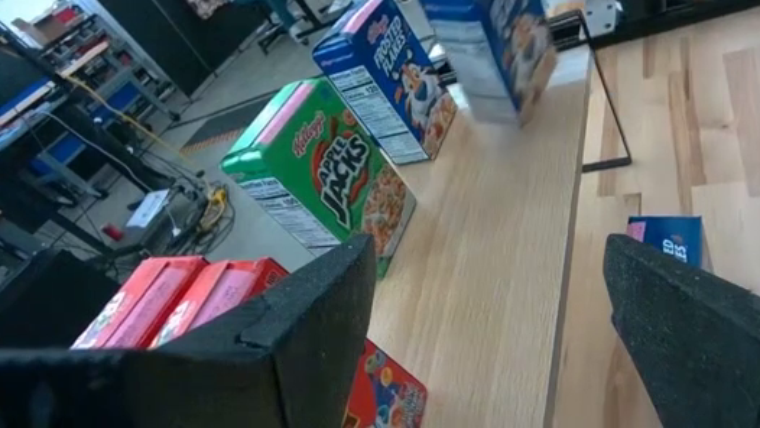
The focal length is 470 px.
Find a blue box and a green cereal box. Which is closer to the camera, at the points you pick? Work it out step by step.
Blue box: pixel (369, 54), depth ~ 33.9 cm
Green cereal box: pixel (305, 161), depth ~ 27.6 cm
Comparison: 27.6 < 33.9
Closer: green cereal box
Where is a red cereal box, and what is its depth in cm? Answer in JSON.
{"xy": [389, 394], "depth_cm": 21.6}
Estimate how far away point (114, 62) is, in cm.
434.3
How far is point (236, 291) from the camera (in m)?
0.174
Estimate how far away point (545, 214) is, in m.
0.289
